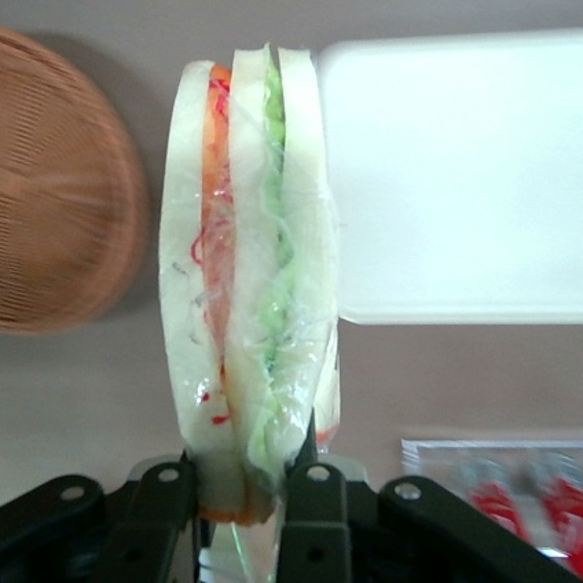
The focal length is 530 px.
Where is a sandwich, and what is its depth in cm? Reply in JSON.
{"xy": [248, 256], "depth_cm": 12.2}
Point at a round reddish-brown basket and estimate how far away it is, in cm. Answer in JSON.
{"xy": [3, 198], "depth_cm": 53.9}
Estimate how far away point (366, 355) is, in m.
0.567
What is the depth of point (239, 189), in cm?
12.4
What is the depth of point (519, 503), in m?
0.610
